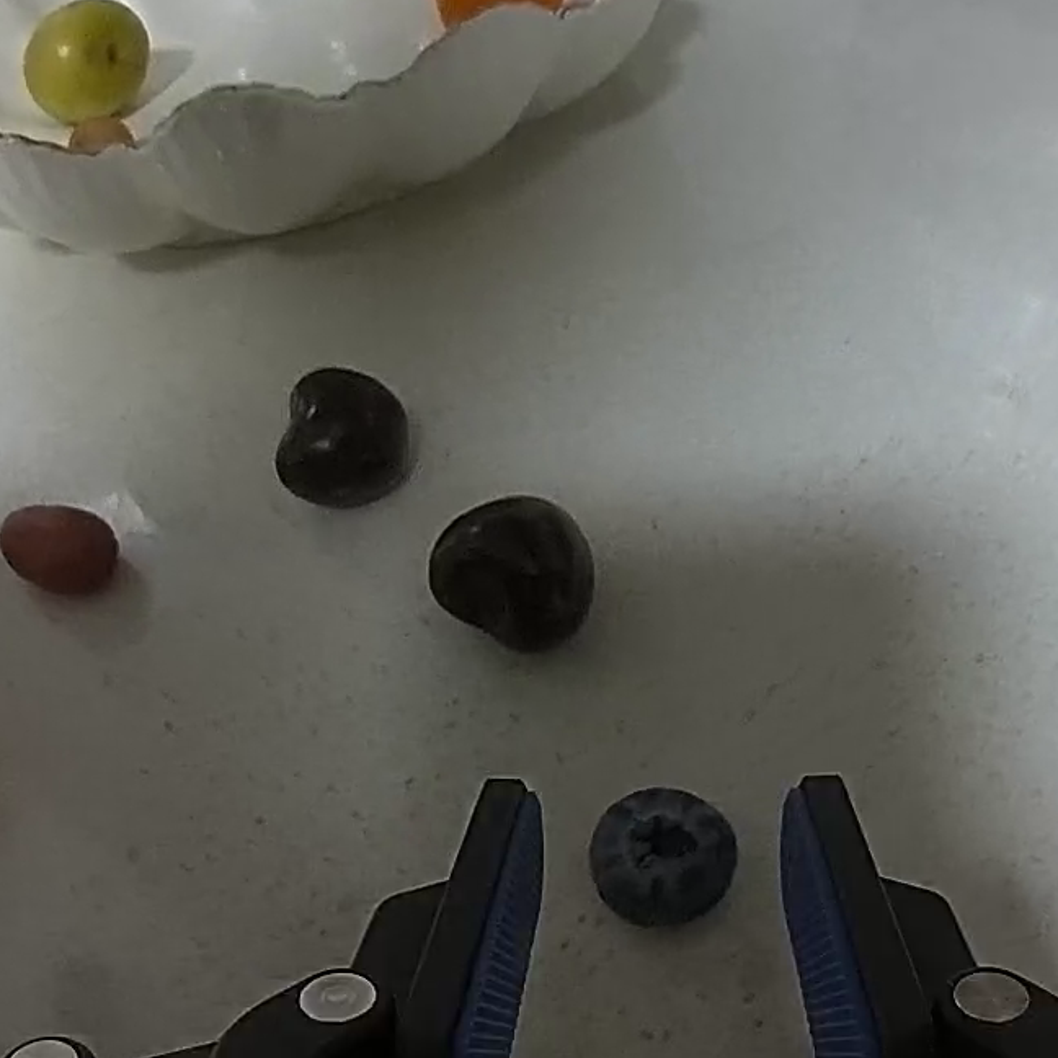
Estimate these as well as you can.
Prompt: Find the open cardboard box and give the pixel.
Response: not in frame

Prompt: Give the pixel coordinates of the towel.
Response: towel not visible

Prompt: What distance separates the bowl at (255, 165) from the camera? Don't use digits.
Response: twenty-one centimetres

